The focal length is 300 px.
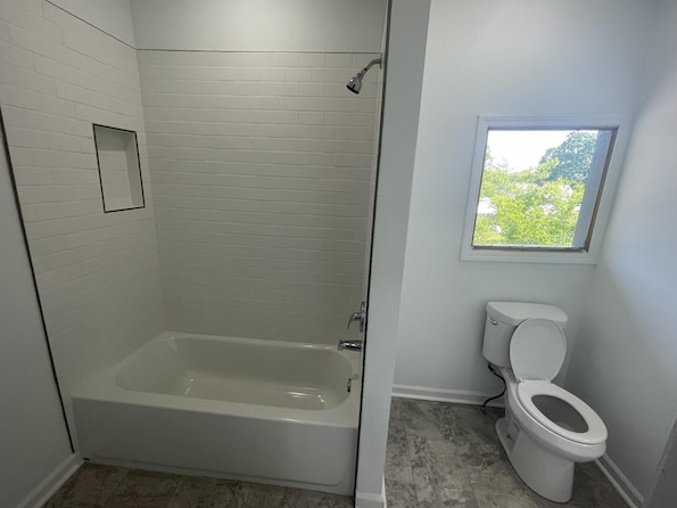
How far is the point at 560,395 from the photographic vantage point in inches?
64.3

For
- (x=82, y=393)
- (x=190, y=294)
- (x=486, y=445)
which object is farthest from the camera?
(x=190, y=294)

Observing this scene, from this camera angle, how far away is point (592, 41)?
152 centimetres

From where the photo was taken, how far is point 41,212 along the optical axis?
4.30 feet

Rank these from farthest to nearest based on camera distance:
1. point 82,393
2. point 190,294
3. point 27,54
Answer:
point 190,294 > point 82,393 > point 27,54

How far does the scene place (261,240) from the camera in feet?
6.51

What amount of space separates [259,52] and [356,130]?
2.33ft

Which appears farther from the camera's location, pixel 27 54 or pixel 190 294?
pixel 190 294

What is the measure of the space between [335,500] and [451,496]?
1.87ft

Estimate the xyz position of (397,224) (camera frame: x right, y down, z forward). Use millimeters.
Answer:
(201, -100, 1012)

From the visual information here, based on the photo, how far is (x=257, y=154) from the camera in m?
1.84

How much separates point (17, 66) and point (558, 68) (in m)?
2.50

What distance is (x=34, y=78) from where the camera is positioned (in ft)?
4.08

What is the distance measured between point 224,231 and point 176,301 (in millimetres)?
654

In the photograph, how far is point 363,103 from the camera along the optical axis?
68.3 inches

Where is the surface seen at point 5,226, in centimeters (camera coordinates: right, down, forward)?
(-134, -11, 119)

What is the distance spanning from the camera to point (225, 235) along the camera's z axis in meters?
1.99

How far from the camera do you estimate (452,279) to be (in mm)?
1914

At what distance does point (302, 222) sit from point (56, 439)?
1651 mm

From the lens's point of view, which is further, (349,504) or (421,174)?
(421,174)

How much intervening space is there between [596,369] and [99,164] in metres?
3.06

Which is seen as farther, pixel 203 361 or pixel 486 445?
pixel 203 361

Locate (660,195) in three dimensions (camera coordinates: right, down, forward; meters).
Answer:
(1.55, -0.28, 1.44)
